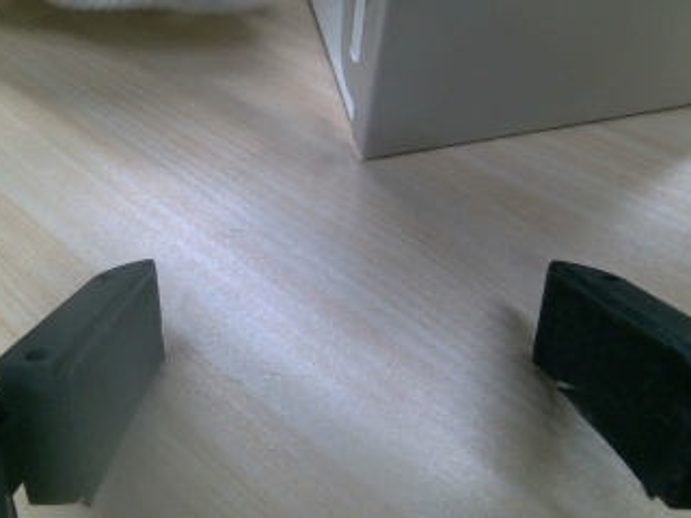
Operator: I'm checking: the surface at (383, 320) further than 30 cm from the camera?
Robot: no
